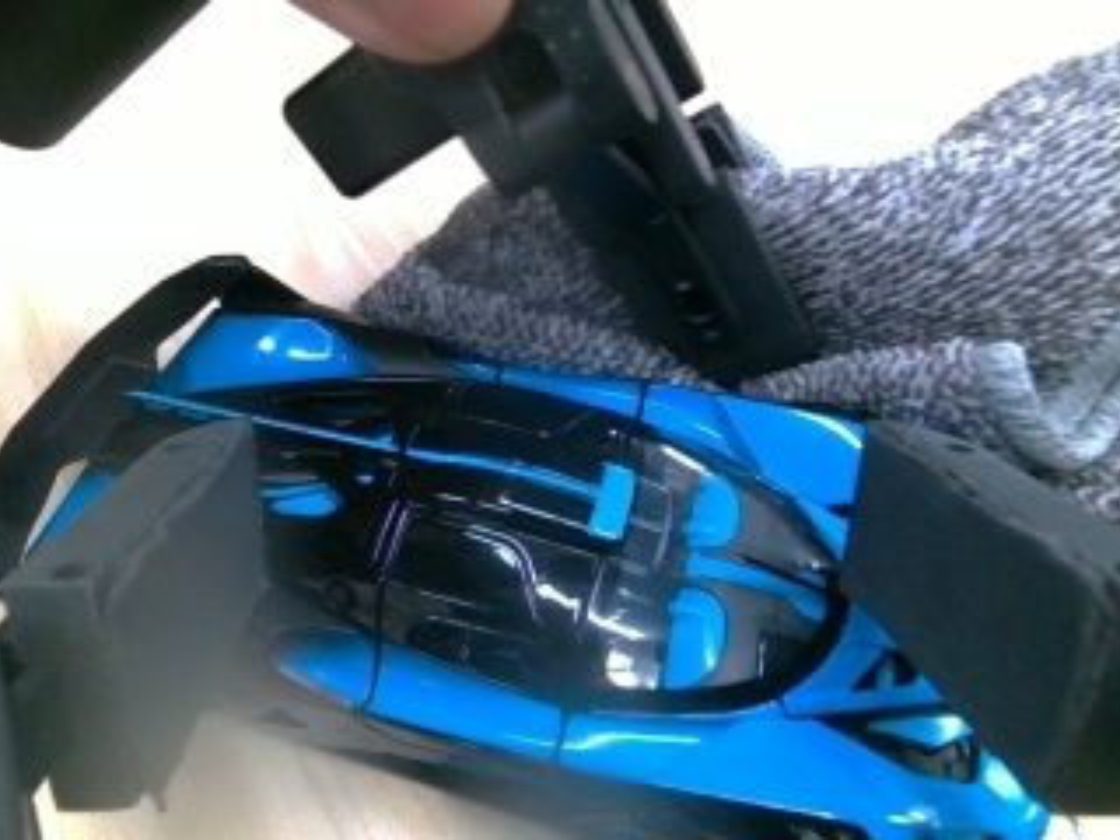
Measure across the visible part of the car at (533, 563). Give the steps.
Physical size ≈ 5.7 cm
Edges: (481, 768), (581, 378)
Size in the image = √((581 − 481)² + (768 − 378)²) = 403 px
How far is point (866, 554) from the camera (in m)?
0.085
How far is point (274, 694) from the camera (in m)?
0.099
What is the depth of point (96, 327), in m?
0.174
